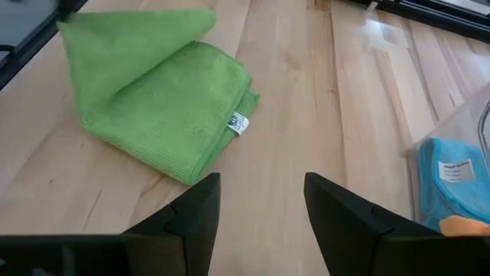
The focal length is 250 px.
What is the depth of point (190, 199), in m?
0.077
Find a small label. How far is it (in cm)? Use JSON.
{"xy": [455, 172], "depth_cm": 24.5}
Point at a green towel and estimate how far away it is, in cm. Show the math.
Position in the image: (162, 90)
Endpoints: (75, 101), (256, 94)
Size in the image = √((256 − 75)² + (101 − 94)²) = 181 px
True size ≈ 17.1 cm
Distance from the camera = focal length × true size / size in the image = 250 × 17.1 / 181 = 23.6 cm
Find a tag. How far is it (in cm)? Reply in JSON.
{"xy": [239, 122], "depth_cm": 25.2}
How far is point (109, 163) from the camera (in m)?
0.204
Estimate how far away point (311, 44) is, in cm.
35.8
